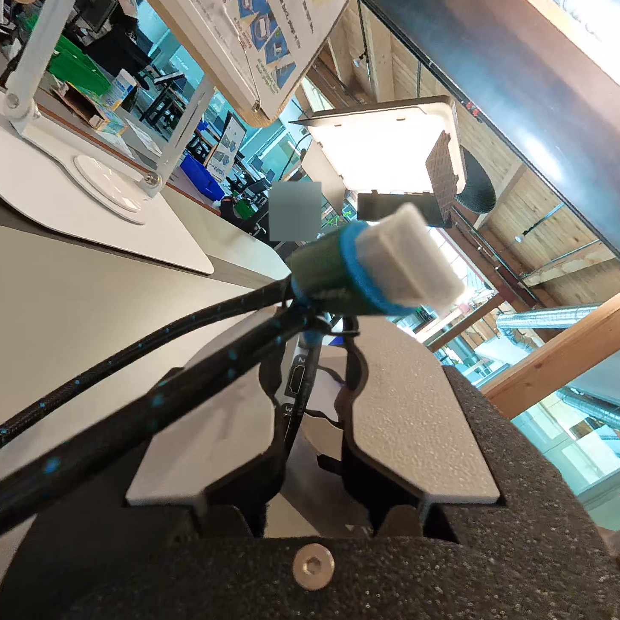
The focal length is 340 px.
Operator: How much is the distance from the lit lamp panel near (384, 150) to the grey table near (17, 300) in centimeters? Tell me briefly.
Robot: ~63.6 cm
Operator: Which object has the greater depth, the white cap near (375, 274) or the grey table near (17, 300)? Answer in a sentence.
Robot: It's the grey table.
Operator: What is the distance between the camera and the lit lamp panel near (384, 150) in centimeters? Tell me briefly.
Robot: Maybe 66.2 cm.
Operator: Which of the spot at (346, 378) and the spot at (46, 336) is at the front, depth-wise? Answer in a sentence.
Robot: I'd say the spot at (346, 378).
Operator: Find the distance between the white cap near (375, 274) and the spot at (463, 464). (in centimeters) Tell me briefly.
Robot: Estimated: 4.2 cm.
Operator: Check which of the spot at (310, 502) and the spot at (197, 509) is farther from the camera. Answer in a sentence.
Robot: The spot at (310, 502), it's more distant.
Operator: Depth estimate for the spot at (463, 464), please. (in centimeters) Tell me briefly.
Robot: Approximately 6.6 cm.
Operator: please estimate depth for the spot at (93, 335)
(in centimeters) Tell me briefly.
Robot: 19.4 cm from the camera.
